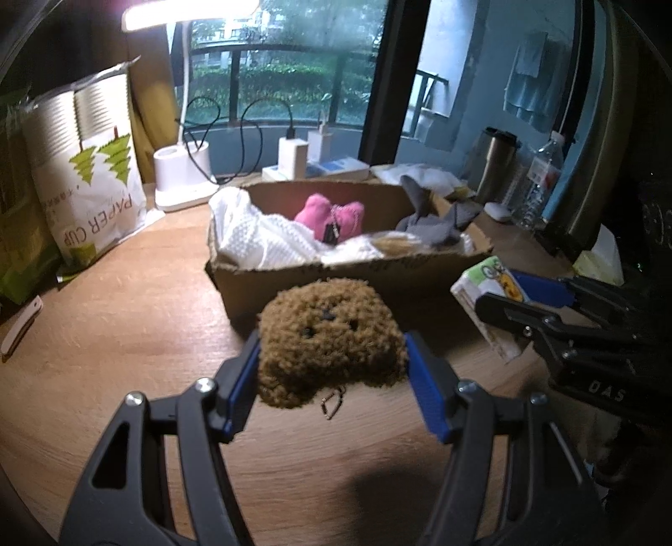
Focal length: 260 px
| the spot at pixel (325, 191) distance from the spot at pixel (291, 178) (inches) | 4.4 |
| the spot at pixel (291, 178) distance to camera (inches) | 14.4 |
| nearer of the spot at pixel (293, 215) and the spot at pixel (343, 344) | spot at pixel (343, 344) |
